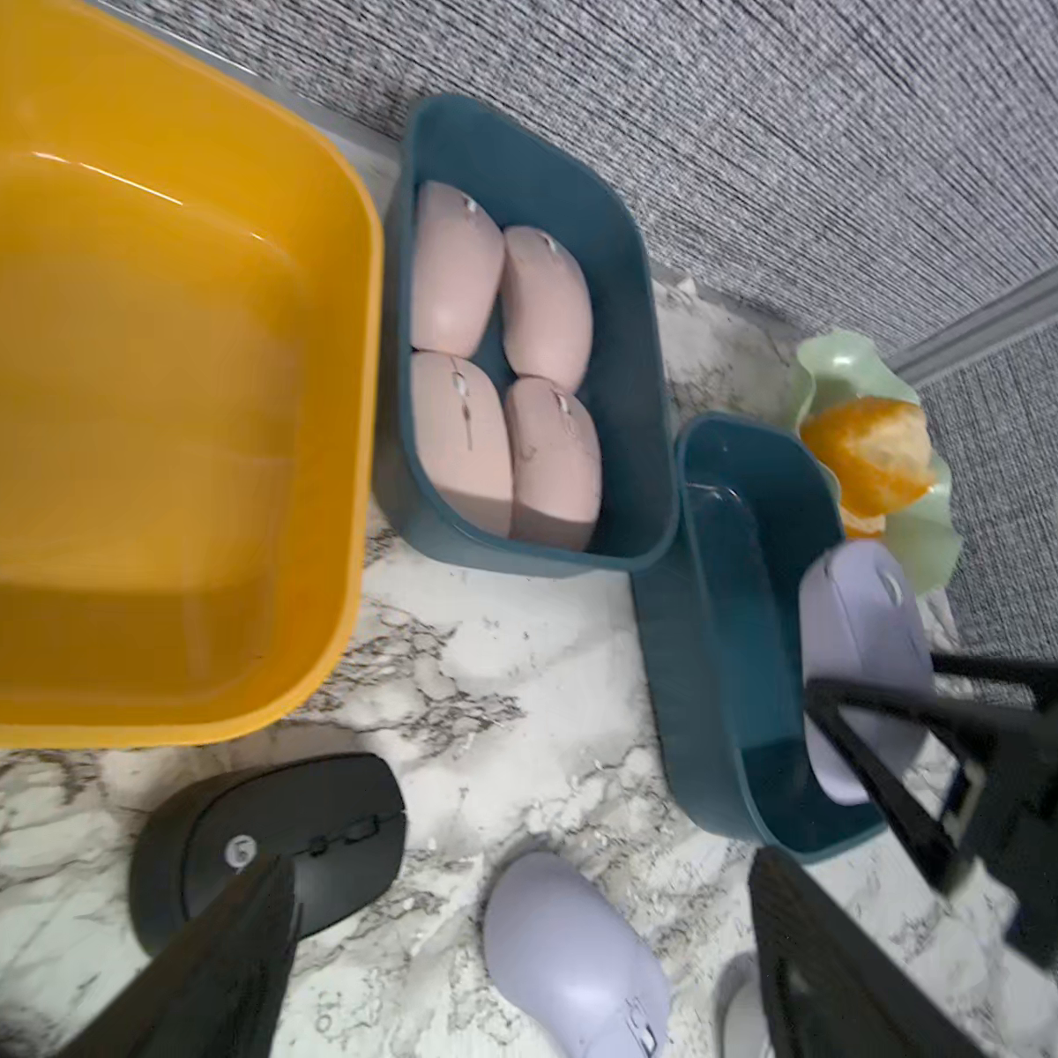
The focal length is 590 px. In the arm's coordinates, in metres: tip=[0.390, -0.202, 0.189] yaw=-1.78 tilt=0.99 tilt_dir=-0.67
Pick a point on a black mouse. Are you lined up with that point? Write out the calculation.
Black mouse: at (319, 809)
Where the gripper would land if lowered straight down: (281, 826)
Gap right in the image ≈ 0.013 m
Gap up in the image ≈ 0.005 m
Image right, in the arm's axes = (cos(yaw), sin(yaw)) = (cos(-1.78), sin(-1.78)) = (-0.208, -0.978)
Image up, in the arm's axes = (-sin(yaw), cos(yaw)) = (0.978, -0.208)
Move = gap right * image right + gap up * image up = 0.013 * (-0.208, -0.978) + 0.005 * (0.978, -0.208) = (0.002, -0.014) m
New position = tip + move = (0.390, -0.202) + (0.002, -0.014) = (0.392, -0.216) m
Length of the move = sqrt(0.002^2 + (-0.014)^2) = 0.014 m
Lined up (within 0.02 m)? 0.014 < 0.02, so yes
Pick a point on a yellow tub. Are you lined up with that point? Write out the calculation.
Yellow tub: at (8, 487)
Where the gripper would land if lowered straight down: (281, 826)
Gap right in the image ≈ -0.102 m
Gap up in the image ≈ 0.106 m
Image right, in the arm's axes = (cos(yaw), sin(yaw)) = (cos(-1.78), sin(-1.78)) = (-0.208, -0.978)
Image up, in the arm's axes = (-sin(yaw), cos(yaw)) = (0.978, -0.208)
Move = gap right * image right + gap up * image up = -0.102 * (-0.208, -0.978) + 0.106 * (0.978, -0.208) = (0.125, 0.078) m
New position = tip + move = (0.390, -0.202) + (0.125, 0.078) = (0.515, -0.124) m
Length of the move = sqrt(0.125^2 + 0.078^2) = 0.147 m
Lined up (within 0.02 m)? 0.147 >= 0.02, so no
